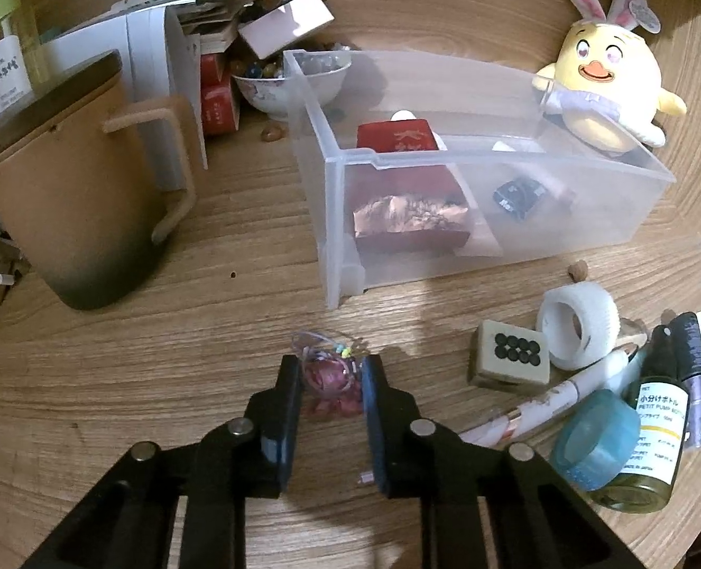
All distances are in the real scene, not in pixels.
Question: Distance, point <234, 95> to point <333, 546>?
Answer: 29.5 centimetres.

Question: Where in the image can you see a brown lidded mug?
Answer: <73, 191>

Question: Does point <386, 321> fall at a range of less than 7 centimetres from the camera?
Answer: No.

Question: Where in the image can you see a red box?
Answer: <402, 141>

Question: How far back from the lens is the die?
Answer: 11.9 centimetres.

